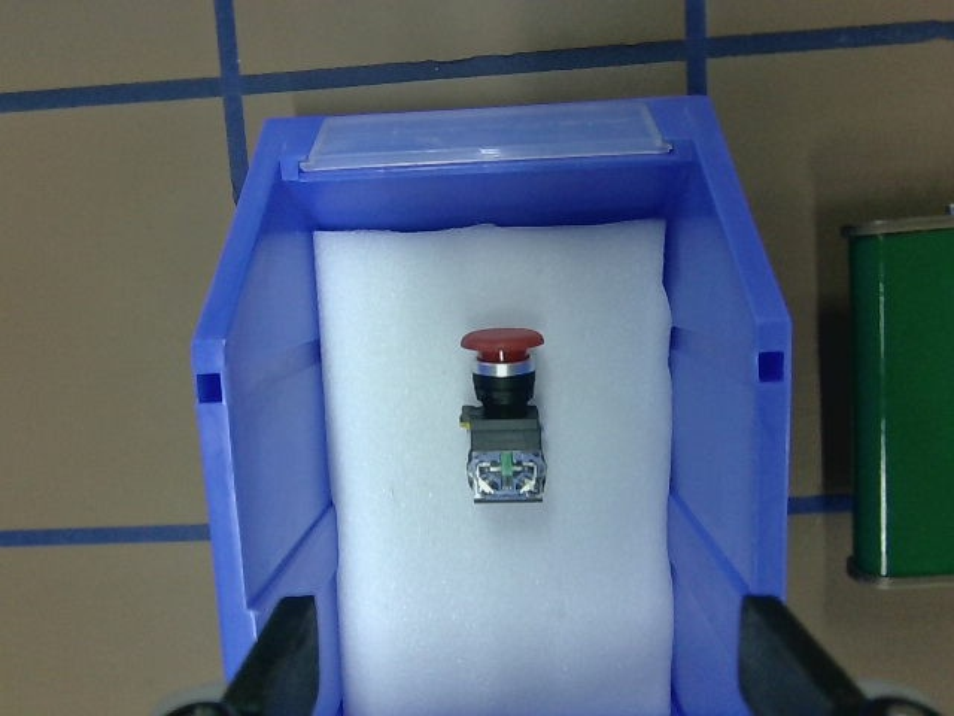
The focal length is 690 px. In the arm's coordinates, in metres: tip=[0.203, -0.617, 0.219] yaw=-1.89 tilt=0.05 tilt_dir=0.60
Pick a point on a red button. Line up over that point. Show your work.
Red button: at (503, 418)
Where the gripper would land: (523, 458)
Gap right in the picture ≈ -0.009 m
Gap up in the picture ≈ 0.018 m
Picture right, in the arm's axes = (cos(yaw), sin(yaw)) = (cos(-1.89), sin(-1.89)) = (-0.314, -0.949)
Picture up, in the arm's axes = (-sin(yaw), cos(yaw)) = (0.949, -0.314)
Move = gap right · picture right + gap up · picture up = -0.009 · (-0.314, -0.949) + 0.018 · (0.949, -0.314) = (0.020, 0.003) m
Goal = tip + move = (0.203, -0.617) + (0.020, 0.003) = (0.223, -0.614) m
Length of the move = √(0.020² + 0.003²) = 0.02022 m
Lined up already (within 0.02 m)? 0.02022 ≥ 0.02, so no
